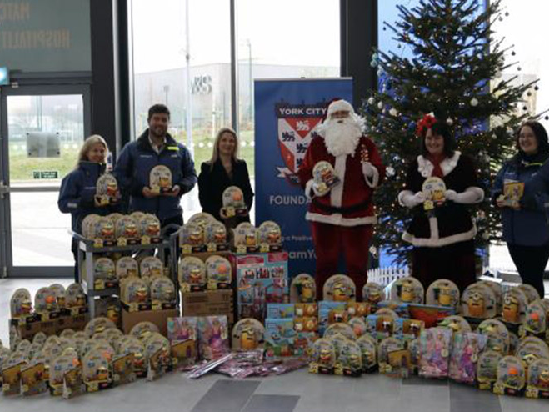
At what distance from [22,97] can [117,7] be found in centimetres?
144

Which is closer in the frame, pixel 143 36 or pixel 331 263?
pixel 331 263

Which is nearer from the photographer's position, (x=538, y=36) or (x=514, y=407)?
(x=514, y=407)

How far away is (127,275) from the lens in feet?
16.7

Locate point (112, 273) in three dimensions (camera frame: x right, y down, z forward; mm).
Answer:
(-1058, 437, 5082)

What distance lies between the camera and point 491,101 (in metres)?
5.96

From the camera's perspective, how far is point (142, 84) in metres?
8.69

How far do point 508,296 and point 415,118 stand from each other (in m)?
1.76

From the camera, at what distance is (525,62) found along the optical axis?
27.1ft

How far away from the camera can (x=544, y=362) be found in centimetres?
409

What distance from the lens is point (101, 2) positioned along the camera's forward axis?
27.3 ft

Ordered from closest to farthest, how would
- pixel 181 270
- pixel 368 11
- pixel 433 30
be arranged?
pixel 181 270, pixel 433 30, pixel 368 11

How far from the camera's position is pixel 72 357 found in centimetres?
430

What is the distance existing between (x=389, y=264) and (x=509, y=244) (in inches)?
99.1

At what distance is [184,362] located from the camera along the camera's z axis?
4760mm

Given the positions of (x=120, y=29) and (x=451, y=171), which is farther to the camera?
(x=120, y=29)

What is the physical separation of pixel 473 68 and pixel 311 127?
133 cm

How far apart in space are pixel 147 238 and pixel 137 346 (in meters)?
0.85

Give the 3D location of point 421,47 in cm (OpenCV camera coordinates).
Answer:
(115, -124, 609)

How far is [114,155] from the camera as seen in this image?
8.29m

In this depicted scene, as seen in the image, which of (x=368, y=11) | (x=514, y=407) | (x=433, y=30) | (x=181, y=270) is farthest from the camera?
(x=368, y=11)

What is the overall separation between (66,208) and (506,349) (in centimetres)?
312

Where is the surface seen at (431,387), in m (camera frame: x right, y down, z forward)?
(0.87, 1.00, 4.28)
